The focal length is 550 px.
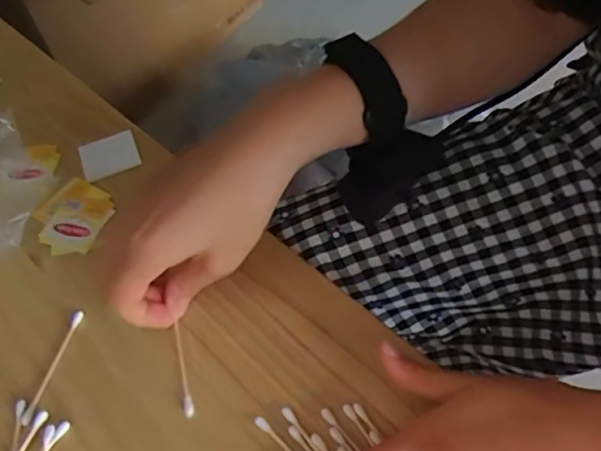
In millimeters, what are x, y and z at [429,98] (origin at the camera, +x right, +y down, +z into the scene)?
(78, -77, 331)

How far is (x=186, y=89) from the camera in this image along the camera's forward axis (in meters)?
1.284

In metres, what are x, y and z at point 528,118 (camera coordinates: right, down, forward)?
(0.157, -0.074, 0.374)

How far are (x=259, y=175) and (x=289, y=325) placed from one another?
10.2cm

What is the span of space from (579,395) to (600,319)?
0.105m

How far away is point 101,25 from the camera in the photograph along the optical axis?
102.9cm

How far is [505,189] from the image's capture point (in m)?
0.358

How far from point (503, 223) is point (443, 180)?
0.158ft

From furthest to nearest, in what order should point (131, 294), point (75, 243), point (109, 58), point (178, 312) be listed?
1. point (109, 58)
2. point (75, 243)
3. point (178, 312)
4. point (131, 294)

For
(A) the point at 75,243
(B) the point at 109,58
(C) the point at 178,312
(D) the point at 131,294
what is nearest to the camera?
(D) the point at 131,294

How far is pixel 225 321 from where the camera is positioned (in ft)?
1.127

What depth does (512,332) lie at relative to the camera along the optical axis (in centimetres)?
39.9

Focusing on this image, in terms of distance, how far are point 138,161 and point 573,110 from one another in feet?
1.052

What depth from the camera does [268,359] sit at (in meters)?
0.327

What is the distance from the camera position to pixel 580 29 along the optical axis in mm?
343

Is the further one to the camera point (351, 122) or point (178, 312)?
point (178, 312)

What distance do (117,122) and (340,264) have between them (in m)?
0.254

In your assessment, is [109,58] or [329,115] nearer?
[329,115]

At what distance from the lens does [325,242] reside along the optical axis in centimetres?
37.3

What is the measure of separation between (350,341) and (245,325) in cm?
6.6

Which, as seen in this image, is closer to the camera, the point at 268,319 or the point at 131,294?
the point at 131,294

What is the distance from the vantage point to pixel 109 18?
1022mm

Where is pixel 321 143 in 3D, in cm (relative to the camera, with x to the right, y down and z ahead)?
(1.2, -4.7, 30.9)
